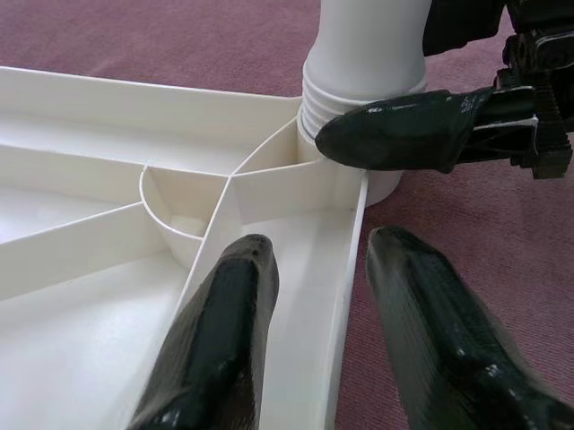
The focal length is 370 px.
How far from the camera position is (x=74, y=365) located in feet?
0.493

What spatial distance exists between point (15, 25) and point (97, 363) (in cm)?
30.6

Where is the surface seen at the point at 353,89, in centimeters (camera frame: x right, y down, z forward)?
(2.4, -4.8, 13.9)

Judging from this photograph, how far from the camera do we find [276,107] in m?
0.189

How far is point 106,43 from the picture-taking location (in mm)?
279

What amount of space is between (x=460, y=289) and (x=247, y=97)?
0.152 m

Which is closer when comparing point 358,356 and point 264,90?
point 358,356

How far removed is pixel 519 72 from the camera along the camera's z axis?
0.446 feet

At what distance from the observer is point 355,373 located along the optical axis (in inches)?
4.91

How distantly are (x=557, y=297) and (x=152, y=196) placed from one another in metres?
0.174

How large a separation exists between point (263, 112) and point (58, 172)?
10.9 cm

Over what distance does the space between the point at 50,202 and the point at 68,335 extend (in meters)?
0.078

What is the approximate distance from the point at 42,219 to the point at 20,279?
4.0 cm

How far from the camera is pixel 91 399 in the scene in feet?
0.462

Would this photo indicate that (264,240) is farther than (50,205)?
No

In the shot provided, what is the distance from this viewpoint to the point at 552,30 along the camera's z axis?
0.405 feet

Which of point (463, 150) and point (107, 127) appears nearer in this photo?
point (463, 150)

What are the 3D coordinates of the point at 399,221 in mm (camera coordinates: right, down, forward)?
(51, 4, 170)

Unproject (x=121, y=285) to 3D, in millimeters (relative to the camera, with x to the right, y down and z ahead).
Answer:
(-79, 33, 170)

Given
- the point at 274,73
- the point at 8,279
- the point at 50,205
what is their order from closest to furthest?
the point at 8,279 < the point at 50,205 < the point at 274,73

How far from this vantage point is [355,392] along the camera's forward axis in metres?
0.121

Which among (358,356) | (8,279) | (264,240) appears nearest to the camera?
(264,240)

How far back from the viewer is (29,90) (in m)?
0.219
